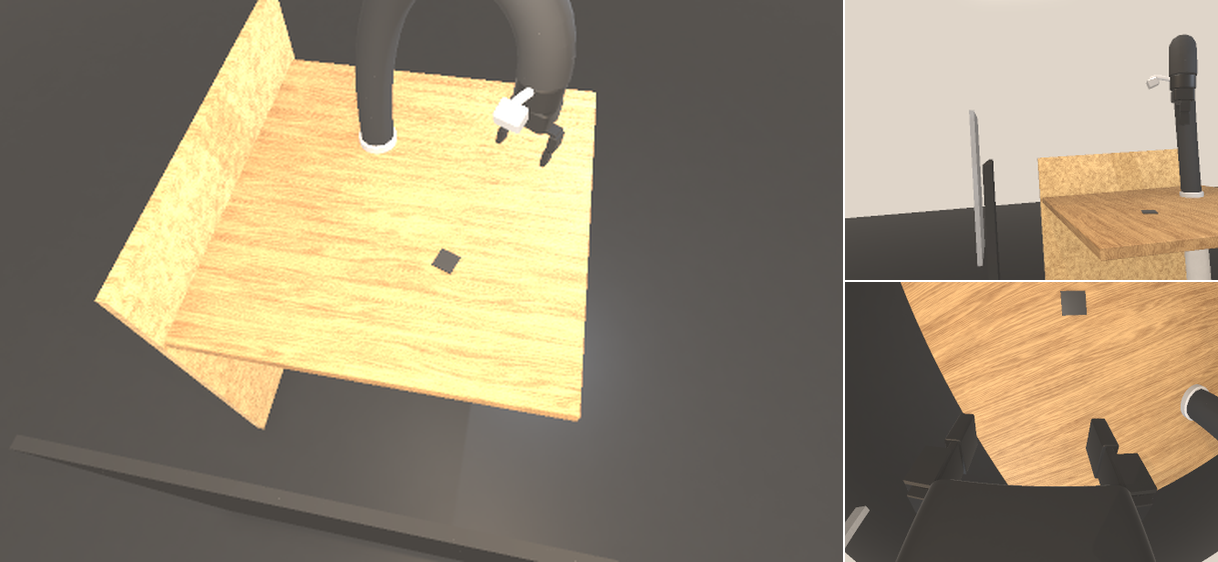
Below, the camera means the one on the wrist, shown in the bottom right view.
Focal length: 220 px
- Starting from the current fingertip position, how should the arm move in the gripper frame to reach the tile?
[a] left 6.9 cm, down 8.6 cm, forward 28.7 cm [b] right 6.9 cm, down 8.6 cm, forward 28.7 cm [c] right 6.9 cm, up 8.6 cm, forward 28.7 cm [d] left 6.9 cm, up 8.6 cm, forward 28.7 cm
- c
